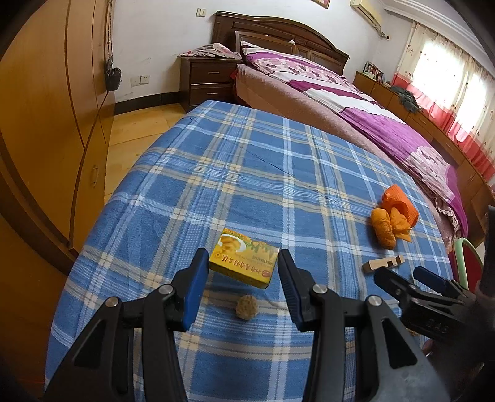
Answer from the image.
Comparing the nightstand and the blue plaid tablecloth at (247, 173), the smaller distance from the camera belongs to the blue plaid tablecloth.
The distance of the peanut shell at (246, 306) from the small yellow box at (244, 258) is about 4.1cm.
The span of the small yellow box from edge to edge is 3.9cm.
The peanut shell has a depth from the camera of 12.2cm.
